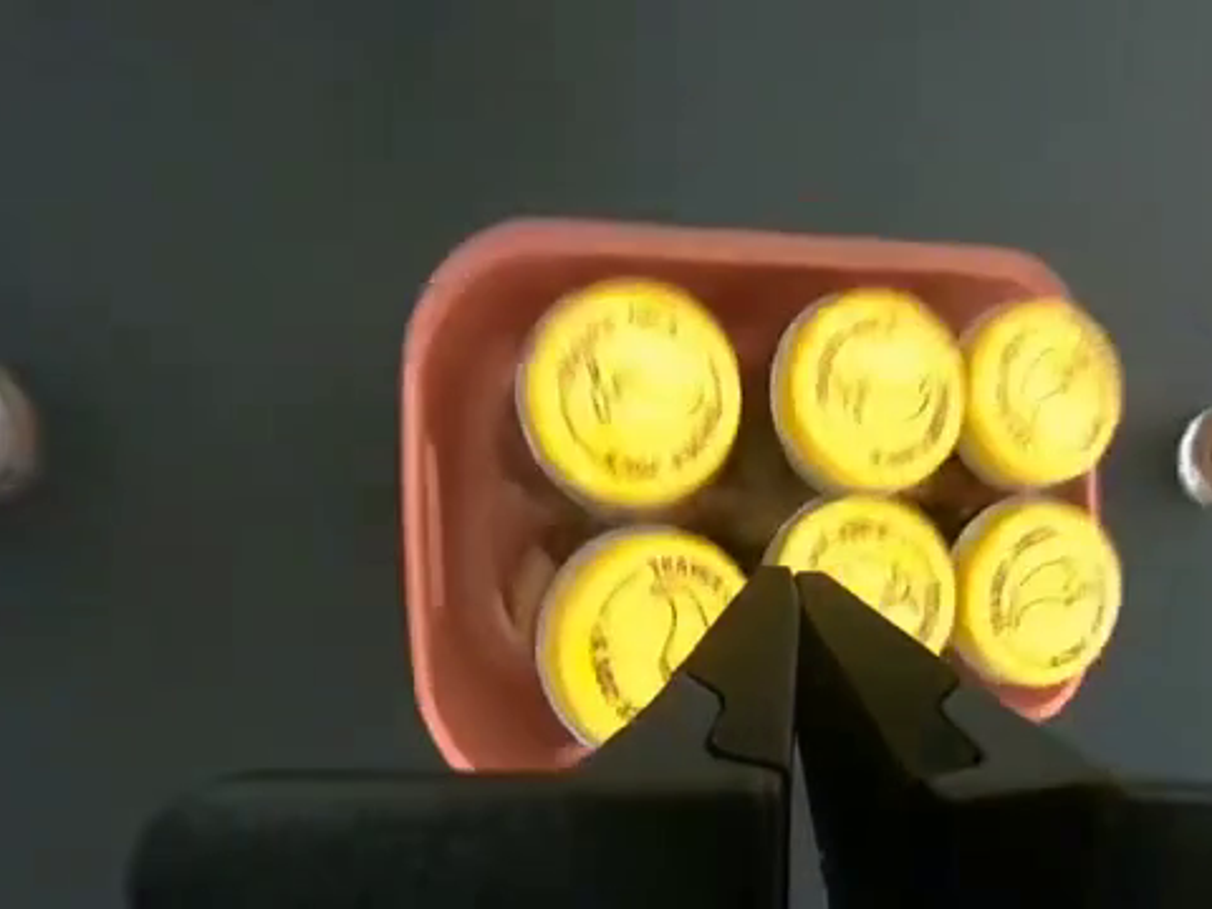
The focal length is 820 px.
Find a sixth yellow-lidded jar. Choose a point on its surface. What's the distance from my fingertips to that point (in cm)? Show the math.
Where the fingertips would meet: pixel (799, 596), depth ≈ 10.9 cm
Sixth yellow-lidded jar: pixel (864, 387), depth ≈ 19.8 cm
Forward = object depth − fingertip depth = 19.8 − 10.9 = 8.9 cm
Right of the fingertips ≈ 2.4 cm
Down from the fingertips ≈ -3.5 cm
Total distance = √(forward² + right² + down²) = √(8.9² + 2.4² + (-3.5)²) = 9.9 cm
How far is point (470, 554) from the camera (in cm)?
26.0
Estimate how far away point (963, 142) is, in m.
0.343
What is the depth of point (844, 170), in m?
0.324
